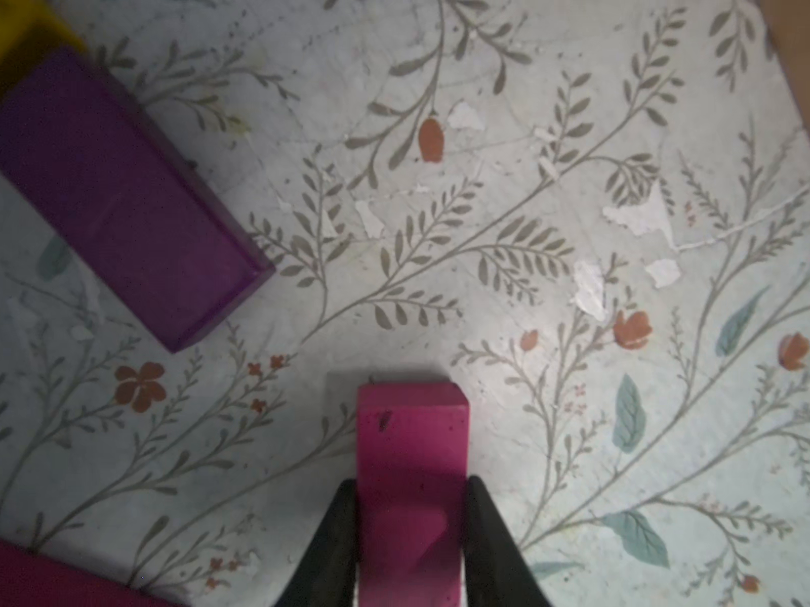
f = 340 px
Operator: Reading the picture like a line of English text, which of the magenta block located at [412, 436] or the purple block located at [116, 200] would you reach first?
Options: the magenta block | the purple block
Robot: the purple block
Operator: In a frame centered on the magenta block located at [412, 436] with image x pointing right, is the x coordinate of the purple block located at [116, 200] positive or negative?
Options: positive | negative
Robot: negative
